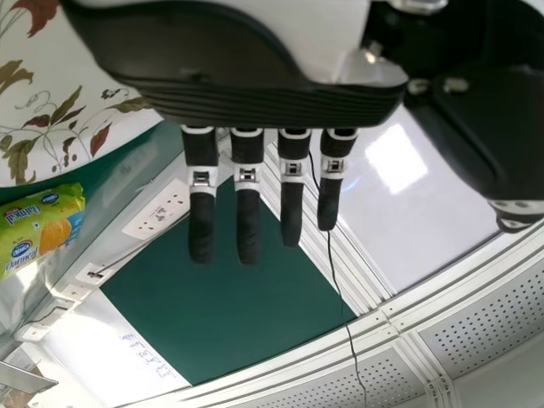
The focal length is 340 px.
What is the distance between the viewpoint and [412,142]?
60.4cm

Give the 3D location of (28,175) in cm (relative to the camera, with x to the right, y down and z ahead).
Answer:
(-16.0, -1.7, 18.7)

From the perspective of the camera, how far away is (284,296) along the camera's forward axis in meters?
0.74

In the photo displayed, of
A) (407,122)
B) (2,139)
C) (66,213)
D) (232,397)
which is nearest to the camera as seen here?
(2,139)

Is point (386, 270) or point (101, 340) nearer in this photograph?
point (386, 270)

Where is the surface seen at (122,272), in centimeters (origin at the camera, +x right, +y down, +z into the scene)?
(-38.9, 18.0, 81.9)

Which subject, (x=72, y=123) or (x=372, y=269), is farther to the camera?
(x=372, y=269)

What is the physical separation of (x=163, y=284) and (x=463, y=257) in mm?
699

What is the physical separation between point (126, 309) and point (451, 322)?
837mm

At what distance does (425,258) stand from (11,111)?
71.9cm

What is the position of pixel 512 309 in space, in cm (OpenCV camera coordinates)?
(57.0, 25.8, 65.4)

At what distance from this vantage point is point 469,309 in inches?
26.56

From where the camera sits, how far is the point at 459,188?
611 mm

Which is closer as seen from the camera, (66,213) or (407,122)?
(66,213)

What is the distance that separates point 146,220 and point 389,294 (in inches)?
21.75

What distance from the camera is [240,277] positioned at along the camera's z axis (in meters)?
0.74

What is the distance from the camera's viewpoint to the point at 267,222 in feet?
2.35

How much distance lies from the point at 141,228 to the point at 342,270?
0.45 m

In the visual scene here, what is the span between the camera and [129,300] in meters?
0.84

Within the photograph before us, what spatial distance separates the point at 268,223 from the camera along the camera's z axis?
0.72 metres

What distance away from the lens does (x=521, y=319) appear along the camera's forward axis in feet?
2.15

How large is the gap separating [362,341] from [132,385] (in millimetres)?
783

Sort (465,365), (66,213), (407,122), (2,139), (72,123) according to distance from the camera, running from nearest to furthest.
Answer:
(2,139) → (72,123) → (66,213) → (407,122) → (465,365)
